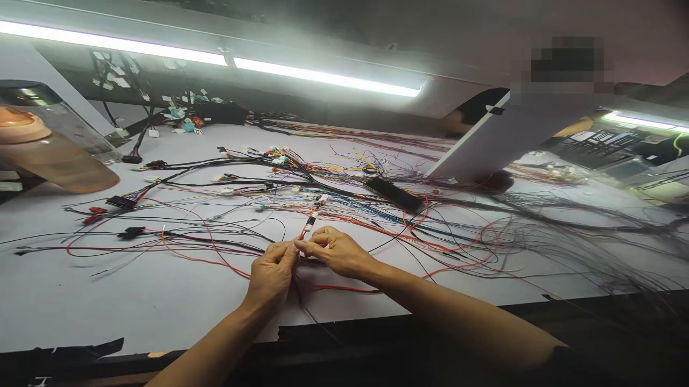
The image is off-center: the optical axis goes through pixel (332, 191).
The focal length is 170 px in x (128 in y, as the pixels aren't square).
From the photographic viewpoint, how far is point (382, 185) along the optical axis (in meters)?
0.622

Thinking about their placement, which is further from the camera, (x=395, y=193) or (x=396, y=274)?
(x=395, y=193)

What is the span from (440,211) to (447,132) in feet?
3.531

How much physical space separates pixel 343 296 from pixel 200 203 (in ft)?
1.244

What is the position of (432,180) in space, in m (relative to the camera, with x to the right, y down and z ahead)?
(0.343, -0.052, 0.585)

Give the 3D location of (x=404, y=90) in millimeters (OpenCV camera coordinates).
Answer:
(112, -212, 266)

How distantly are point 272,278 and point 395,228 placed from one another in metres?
0.292

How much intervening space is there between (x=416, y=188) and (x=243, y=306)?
21.15 inches

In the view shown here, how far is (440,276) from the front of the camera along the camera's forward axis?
0.333 m

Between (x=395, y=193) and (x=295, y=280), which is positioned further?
(x=395, y=193)

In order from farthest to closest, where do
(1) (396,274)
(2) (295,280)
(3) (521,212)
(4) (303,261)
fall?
(3) (521,212), (4) (303,261), (2) (295,280), (1) (396,274)

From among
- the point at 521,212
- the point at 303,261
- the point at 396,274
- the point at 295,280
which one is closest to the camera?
the point at 396,274

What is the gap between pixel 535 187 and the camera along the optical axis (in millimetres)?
672

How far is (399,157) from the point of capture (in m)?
0.692

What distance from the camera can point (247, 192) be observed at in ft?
1.371

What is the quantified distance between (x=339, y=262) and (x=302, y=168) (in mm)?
366

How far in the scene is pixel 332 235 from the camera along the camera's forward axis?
0.868 ft

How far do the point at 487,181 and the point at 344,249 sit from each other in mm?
683

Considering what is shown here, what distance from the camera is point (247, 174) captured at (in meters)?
0.462

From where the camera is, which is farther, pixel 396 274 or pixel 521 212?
pixel 521 212

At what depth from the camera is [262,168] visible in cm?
48.4

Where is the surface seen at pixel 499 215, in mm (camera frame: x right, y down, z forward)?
(500, 95, 511)

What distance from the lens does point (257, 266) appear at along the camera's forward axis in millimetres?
243
